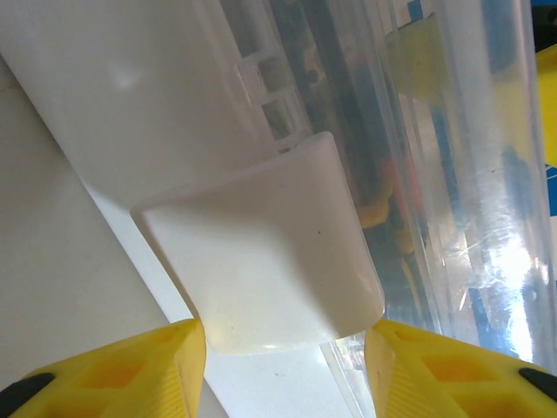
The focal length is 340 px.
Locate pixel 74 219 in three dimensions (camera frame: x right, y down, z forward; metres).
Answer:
(-0.065, 0.004, 0.108)

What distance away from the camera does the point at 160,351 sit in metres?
0.072

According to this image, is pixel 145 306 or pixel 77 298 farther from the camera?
pixel 145 306

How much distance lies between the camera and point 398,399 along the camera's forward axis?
0.069 m

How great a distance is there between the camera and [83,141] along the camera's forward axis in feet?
0.357

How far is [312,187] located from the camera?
69 millimetres

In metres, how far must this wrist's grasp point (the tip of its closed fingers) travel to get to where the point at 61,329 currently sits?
0.065

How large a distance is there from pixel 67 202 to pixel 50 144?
1.9 cm

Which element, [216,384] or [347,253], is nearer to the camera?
[347,253]

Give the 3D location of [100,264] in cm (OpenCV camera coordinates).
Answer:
(-5.9, 1.9, 11.3)

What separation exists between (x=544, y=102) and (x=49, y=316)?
0.158 metres

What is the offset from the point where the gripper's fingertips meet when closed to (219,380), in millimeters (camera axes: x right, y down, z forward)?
(-28, 43, 60)

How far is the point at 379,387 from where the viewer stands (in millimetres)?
81

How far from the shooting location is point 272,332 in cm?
8.7

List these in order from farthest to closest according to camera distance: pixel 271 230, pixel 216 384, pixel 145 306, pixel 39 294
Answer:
1. pixel 216 384
2. pixel 145 306
3. pixel 39 294
4. pixel 271 230

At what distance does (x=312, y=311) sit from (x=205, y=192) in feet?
0.123

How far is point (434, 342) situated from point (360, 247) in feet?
0.085

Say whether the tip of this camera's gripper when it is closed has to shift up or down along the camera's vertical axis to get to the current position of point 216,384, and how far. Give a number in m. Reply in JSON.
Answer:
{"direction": "down", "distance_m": 0.045}

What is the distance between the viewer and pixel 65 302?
0.101 m

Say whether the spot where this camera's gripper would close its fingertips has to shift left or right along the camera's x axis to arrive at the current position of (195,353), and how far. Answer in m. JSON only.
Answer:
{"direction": "left", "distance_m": 0.022}

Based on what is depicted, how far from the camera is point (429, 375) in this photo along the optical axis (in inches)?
2.44

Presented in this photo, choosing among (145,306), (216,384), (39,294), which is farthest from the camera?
(216,384)

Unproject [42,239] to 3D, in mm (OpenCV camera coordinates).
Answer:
(-69, 9, 98)

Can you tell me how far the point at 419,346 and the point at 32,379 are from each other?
0.250 ft

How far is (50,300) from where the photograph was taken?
9.7 cm

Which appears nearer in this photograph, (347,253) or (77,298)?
(347,253)

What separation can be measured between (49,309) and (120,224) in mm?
34
